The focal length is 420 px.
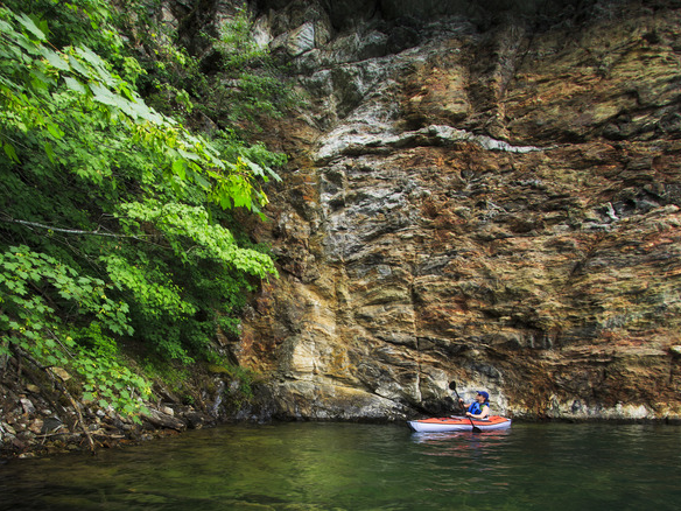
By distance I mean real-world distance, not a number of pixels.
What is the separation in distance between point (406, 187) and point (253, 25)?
10273 millimetres

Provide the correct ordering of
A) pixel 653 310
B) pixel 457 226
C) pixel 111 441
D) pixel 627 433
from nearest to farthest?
pixel 111 441 < pixel 627 433 < pixel 653 310 < pixel 457 226

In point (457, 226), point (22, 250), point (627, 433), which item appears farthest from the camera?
point (457, 226)

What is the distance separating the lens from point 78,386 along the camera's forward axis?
7659mm

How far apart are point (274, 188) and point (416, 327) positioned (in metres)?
7.53

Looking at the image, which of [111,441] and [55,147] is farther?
[111,441]

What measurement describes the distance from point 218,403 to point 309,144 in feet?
33.6

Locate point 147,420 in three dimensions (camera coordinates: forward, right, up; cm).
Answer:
(849, -396, -338)

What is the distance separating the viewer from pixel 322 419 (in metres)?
12.5

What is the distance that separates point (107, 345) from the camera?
7524 millimetres

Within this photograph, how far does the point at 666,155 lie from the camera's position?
13.0m

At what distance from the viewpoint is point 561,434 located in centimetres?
985

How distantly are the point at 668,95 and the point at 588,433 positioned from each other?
10.8 meters

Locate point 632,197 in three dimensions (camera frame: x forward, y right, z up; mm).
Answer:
(13053, 9093, 1803)

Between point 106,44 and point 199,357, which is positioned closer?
point 106,44

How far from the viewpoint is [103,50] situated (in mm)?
9223

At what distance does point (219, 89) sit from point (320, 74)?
5.00 m

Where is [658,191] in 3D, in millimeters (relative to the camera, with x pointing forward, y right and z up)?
(12785, 9683, 1943)

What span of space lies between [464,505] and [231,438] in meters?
5.44

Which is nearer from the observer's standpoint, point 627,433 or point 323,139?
point 627,433

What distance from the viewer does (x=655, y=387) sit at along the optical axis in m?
11.6

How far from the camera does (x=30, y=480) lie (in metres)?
5.08

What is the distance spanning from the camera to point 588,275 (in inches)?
502
